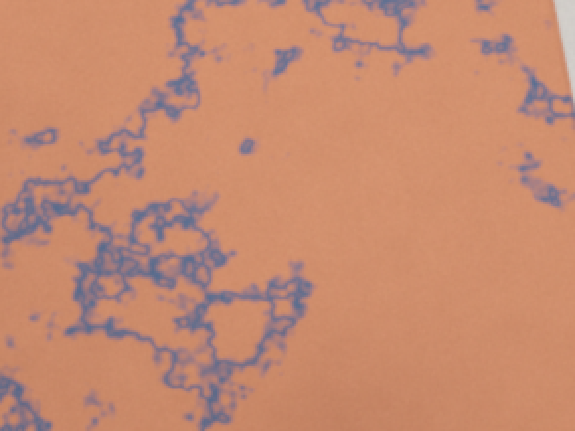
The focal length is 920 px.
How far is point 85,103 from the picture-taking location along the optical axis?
24.7 cm

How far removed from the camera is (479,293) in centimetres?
21.7

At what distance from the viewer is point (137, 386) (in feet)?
0.718

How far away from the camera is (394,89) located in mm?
237

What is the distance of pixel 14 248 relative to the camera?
23.5 centimetres

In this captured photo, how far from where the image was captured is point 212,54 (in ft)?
0.812

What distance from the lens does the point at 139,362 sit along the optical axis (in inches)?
8.69
